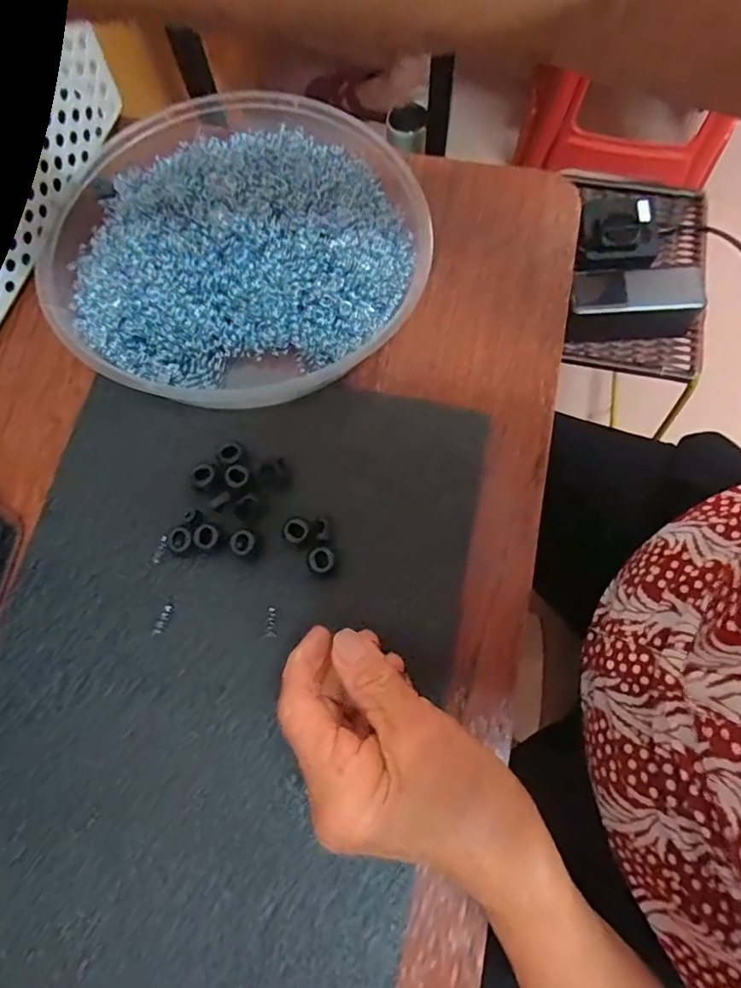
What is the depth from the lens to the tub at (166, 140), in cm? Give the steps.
Opposite edges: (36, 261), (433, 259)
Real size across the line of sight ≈ 25.2 cm
Size in pixels = sqrt((433 - 36)^2 + (261 - 259)^2) = 397 px
Focal length ≈ 520 px
Depth = focal length * real size / size in pixels = 520 * 25.2 / 397 = 33.0 cm
